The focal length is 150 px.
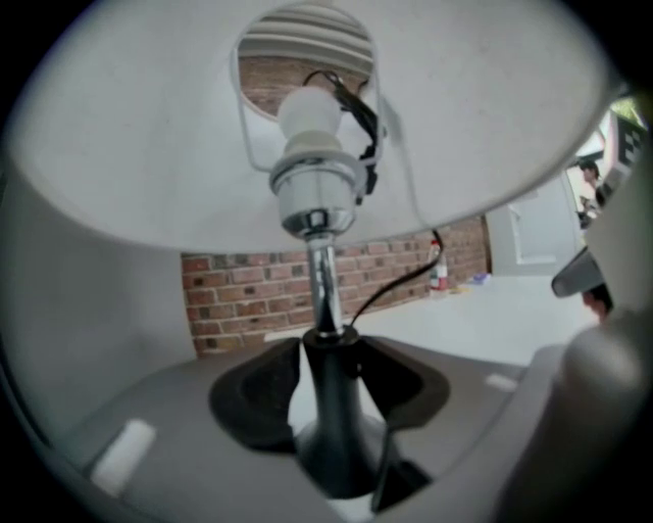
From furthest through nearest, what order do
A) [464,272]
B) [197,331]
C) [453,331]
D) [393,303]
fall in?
1. [464,272]
2. [393,303]
3. [197,331]
4. [453,331]

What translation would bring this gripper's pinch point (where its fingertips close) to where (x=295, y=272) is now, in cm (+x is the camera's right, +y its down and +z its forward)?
(-12.5, -1.3, 43.6)

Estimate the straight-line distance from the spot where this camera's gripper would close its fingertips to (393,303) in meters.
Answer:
0.652

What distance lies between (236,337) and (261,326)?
103 mm

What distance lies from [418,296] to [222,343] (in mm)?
901

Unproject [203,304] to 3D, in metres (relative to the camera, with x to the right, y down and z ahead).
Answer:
(-0.430, 0.152, 0.439)

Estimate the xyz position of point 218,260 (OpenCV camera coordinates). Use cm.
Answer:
(-37.4, 0.0, 46.6)

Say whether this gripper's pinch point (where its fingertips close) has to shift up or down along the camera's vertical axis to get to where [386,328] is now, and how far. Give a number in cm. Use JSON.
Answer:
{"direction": "down", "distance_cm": 11.8}

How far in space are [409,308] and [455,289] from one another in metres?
0.328

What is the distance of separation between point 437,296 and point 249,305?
67.7cm

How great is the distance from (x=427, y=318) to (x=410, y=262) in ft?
1.316

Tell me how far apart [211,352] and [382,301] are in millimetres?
715

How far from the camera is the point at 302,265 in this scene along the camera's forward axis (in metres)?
0.556

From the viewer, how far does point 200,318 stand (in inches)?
16.98

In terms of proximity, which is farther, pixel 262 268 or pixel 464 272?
pixel 464 272

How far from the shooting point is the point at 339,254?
60.3 centimetres

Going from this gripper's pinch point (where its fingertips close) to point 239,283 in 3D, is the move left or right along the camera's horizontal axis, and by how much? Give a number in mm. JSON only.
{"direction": "left", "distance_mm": 312}

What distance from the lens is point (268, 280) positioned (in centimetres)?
51.6

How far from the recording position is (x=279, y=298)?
52.3 cm

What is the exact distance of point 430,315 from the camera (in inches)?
15.32

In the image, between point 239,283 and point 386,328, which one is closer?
point 386,328

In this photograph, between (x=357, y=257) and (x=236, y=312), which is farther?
(x=357, y=257)

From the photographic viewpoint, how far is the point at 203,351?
0.421 metres

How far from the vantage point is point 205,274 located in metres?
0.448

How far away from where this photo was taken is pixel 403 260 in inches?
27.69

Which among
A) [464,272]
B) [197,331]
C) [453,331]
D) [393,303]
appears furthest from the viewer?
[464,272]

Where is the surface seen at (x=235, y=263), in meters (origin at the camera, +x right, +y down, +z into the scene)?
(-0.318, 0.007, 0.483)
